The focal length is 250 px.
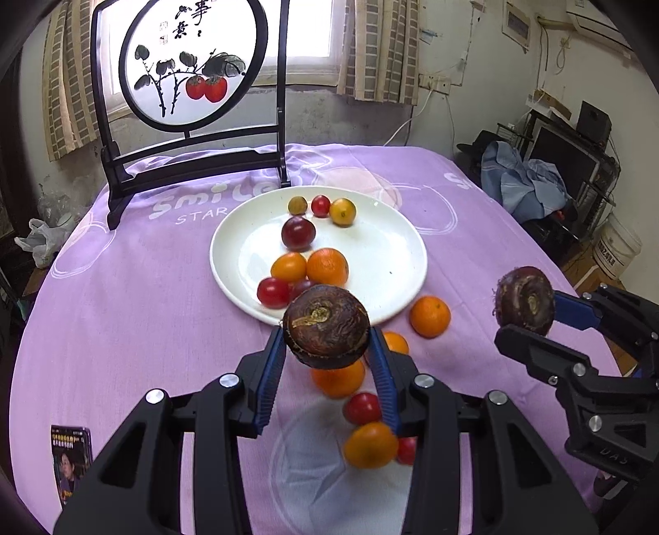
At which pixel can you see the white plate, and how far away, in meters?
[383,255], 0.316 meters

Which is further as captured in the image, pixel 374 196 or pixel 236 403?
pixel 374 196

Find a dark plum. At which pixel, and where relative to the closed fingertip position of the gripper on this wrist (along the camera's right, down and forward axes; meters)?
(297, 233), offset (-0.032, -0.078, 0.160)

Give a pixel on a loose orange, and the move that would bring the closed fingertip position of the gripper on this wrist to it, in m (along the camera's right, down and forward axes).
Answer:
(429,317), offset (0.102, 0.011, 0.100)

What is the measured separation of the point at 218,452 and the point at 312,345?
65mm

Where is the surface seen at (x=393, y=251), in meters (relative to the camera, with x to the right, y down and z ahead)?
(0.088, -0.025, 0.320)

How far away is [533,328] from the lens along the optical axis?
0.093 meters

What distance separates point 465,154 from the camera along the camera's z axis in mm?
1092

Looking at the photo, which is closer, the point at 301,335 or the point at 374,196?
the point at 301,335

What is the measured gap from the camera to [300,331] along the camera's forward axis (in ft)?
0.357

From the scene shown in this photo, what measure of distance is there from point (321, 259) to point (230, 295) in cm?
9.3

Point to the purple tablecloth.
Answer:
[136,288]

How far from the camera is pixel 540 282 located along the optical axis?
0.318 ft

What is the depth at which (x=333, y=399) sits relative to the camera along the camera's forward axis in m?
0.196

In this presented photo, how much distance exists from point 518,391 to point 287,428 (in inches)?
9.44

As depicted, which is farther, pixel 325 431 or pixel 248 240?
pixel 248 240

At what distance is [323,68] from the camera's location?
793 mm

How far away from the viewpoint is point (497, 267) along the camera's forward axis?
0.320 meters

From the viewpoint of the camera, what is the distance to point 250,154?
0.416 meters

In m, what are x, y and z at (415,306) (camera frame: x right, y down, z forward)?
(0.092, 0.036, 0.245)

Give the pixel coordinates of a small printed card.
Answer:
(72,465)

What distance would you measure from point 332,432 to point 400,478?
72 mm
